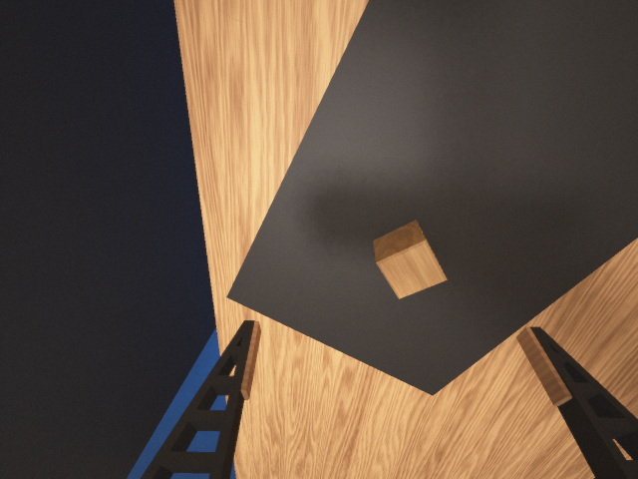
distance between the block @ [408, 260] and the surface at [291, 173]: 99 mm.
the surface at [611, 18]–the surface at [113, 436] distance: 984 mm.
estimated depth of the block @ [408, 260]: 180 mm.
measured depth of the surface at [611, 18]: 142 mm.
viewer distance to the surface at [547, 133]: 168 mm.
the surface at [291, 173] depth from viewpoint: 197 mm.
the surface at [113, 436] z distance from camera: 649 mm.
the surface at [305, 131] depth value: 184 mm.
